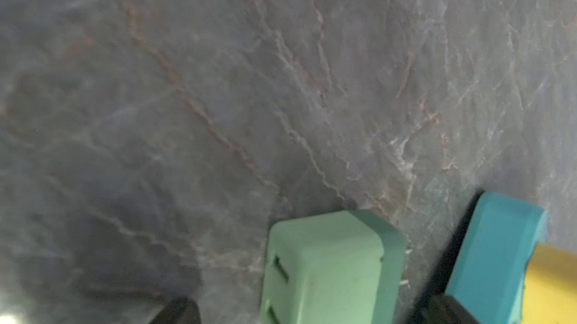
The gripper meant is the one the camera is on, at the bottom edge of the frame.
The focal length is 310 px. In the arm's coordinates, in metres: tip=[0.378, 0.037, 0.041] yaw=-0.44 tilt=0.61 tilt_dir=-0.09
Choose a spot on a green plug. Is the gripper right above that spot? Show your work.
Green plug: pixel (328, 289)
Where the gripper would land: (305, 311)
Gap right in the picture ~ 0.008 m
Gap up in the picture ~ 0.004 m
Picture right, in the arm's axes = (cos(yaw), sin(yaw)) = (cos(-0.44), sin(-0.44)) = (0.905, -0.426)
Picture up, in the arm's axes = (-sin(yaw), cos(yaw)) = (0.426, 0.905)
Move = gap right * picture right + gap up * picture up = 0.008 * (0.905, -0.426) + 0.004 * (0.426, 0.905) = (0.009, 0.000) m
Goal = tip + move = (0.378, 0.037) + (0.009, 0.000) = (0.387, 0.037) m
Distance to move = sqrt(0.009**2 + 0.000**2) = 0.009 m
Lined up (within 0.02 m)? 0.009 < 0.02, so yes
